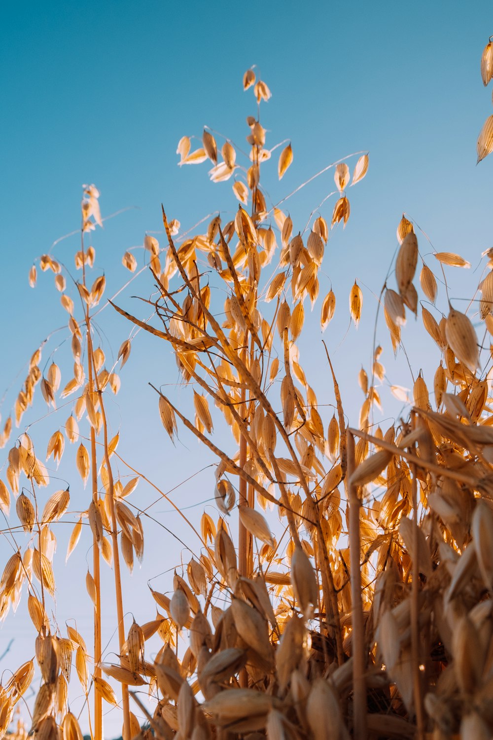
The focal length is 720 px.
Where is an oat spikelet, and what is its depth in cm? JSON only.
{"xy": [463, 339], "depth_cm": 24.0}
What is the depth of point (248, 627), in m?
0.201
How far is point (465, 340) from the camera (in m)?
0.240
